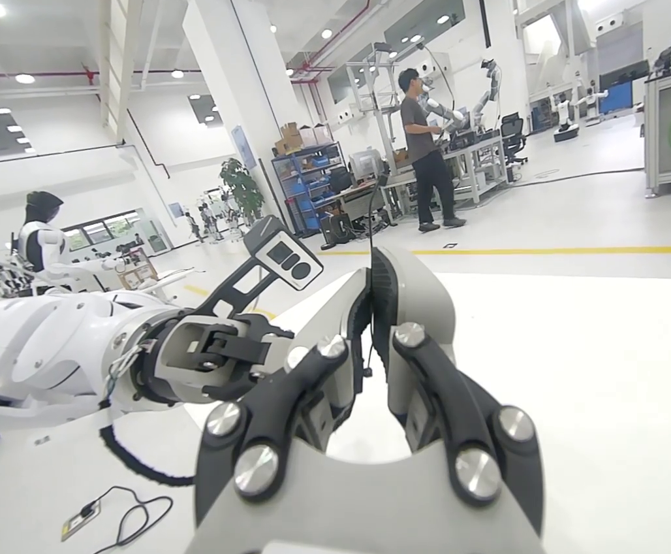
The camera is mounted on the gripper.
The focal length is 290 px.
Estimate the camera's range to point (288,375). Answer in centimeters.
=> Maybe 8 cm.
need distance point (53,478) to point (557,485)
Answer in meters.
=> Best guess: 2.36 m.
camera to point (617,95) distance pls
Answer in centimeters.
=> Point (617,95) sits about 431 cm away.
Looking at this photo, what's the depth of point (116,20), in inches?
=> Maybe 198 in.
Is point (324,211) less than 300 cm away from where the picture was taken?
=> No.
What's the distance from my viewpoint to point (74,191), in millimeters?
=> Depth: 6436 mm.
